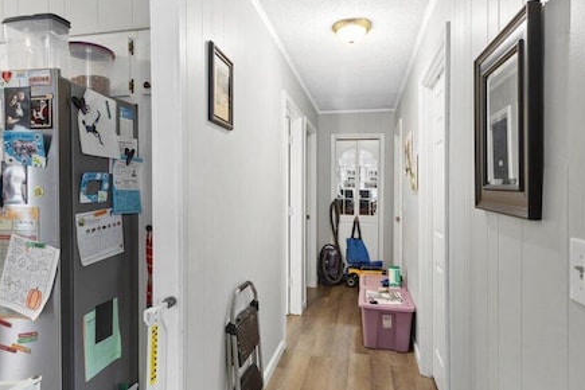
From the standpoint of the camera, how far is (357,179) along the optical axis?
18.7ft

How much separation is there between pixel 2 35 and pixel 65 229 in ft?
5.16

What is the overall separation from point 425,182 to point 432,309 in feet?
3.01

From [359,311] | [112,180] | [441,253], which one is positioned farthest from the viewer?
[359,311]

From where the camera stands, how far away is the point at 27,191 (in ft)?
4.85

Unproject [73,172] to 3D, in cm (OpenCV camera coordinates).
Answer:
(-93, -9, 154)

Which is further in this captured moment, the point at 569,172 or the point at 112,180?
the point at 112,180

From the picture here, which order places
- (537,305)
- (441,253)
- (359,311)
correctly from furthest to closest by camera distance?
(359,311) → (441,253) → (537,305)

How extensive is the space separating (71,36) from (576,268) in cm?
254

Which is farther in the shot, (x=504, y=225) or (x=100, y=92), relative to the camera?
(x=100, y=92)

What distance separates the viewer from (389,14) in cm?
249

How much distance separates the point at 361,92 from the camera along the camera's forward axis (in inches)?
177

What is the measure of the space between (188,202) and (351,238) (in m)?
4.34

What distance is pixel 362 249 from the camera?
5474 millimetres

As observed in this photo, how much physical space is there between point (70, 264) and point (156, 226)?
1.56 ft

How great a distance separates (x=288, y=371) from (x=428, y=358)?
1046mm

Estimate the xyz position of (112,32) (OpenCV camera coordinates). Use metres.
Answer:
(-1.04, -0.94, 2.10)

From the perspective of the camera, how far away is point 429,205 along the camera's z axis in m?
2.74

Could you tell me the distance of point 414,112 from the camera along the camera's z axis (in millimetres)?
3148

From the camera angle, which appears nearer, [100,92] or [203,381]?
[203,381]

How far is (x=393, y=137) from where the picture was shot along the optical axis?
5441 mm

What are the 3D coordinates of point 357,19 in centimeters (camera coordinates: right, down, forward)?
(43, -119, 253)

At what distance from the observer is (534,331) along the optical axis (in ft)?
3.19
